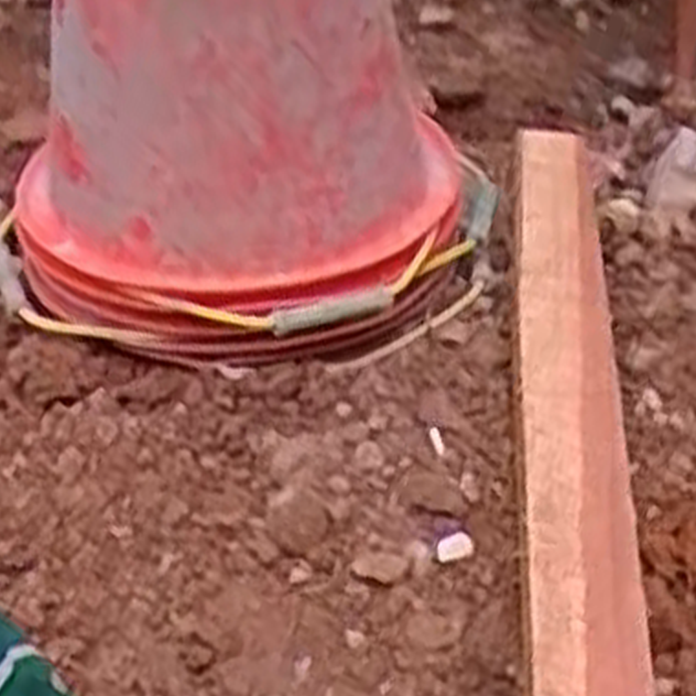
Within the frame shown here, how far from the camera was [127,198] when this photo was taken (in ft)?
2.817

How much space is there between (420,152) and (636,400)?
245 millimetres

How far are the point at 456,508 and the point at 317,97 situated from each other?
25.5 cm

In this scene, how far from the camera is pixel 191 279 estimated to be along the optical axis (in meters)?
0.865

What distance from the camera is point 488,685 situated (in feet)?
2.372

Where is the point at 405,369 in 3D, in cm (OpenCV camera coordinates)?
(3.7, 1.3, 88.4)

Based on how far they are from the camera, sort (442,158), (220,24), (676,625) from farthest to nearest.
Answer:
(442,158) → (220,24) → (676,625)

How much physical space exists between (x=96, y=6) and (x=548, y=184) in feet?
1.128

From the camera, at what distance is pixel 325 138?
0.841 metres

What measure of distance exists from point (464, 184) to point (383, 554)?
13.21 inches

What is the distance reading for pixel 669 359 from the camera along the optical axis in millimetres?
875

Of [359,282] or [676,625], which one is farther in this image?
[359,282]

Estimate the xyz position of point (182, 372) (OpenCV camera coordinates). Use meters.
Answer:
(-0.103, 0.016, 0.885)

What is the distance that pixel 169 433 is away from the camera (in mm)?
855

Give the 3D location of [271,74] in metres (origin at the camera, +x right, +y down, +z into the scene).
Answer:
(-0.043, -0.158, 0.819)

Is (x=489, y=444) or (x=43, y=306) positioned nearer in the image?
(x=489, y=444)

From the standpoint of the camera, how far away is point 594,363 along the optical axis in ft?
2.697

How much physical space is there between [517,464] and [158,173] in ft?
0.893

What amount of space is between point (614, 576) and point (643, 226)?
37.8 cm

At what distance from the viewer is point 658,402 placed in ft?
2.682

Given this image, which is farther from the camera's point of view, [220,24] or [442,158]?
[442,158]

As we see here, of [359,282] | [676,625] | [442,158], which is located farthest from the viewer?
[442,158]

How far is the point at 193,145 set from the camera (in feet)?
2.712
